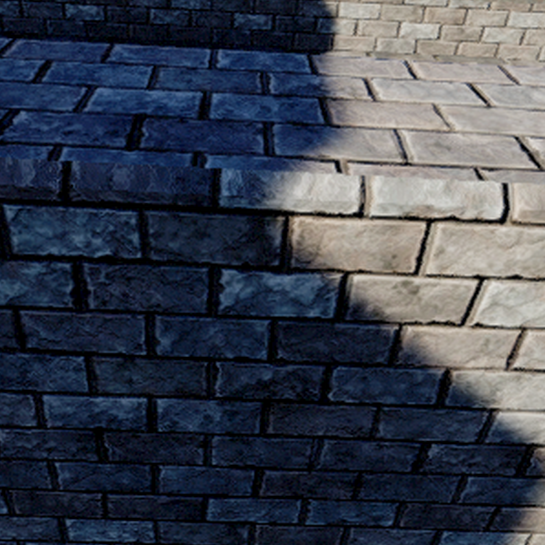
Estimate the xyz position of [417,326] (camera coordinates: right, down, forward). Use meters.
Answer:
(0.43, 0.15, 1.80)

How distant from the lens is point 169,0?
4.83 meters

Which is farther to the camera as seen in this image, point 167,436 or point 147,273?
point 167,436

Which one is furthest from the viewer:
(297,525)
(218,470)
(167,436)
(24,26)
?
(24,26)

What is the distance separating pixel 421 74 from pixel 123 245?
1.27 m

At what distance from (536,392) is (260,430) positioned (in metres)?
0.91

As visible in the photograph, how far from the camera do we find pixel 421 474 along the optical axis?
231 cm

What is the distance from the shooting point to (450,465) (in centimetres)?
227

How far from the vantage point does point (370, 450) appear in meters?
2.20

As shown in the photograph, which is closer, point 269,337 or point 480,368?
point 269,337

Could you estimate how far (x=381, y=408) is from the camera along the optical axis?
6.73 ft

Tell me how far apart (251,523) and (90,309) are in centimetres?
125

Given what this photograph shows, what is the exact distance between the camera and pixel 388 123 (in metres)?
1.76

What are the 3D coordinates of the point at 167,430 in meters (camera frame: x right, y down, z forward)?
(-0.37, 0.52, 2.09)

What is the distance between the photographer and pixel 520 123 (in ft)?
6.00

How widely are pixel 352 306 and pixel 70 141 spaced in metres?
0.92

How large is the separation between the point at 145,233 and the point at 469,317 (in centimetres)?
97

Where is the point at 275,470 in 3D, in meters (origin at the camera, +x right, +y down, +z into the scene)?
(0.00, 0.70, 2.27)

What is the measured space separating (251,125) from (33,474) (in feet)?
5.01

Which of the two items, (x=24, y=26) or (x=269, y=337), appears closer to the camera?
(x=269, y=337)

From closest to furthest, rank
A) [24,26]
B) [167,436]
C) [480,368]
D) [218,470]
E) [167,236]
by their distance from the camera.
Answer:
[167,236] → [480,368] → [167,436] → [218,470] → [24,26]

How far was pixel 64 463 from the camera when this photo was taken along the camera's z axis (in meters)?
2.20

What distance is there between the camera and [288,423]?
2.09 metres
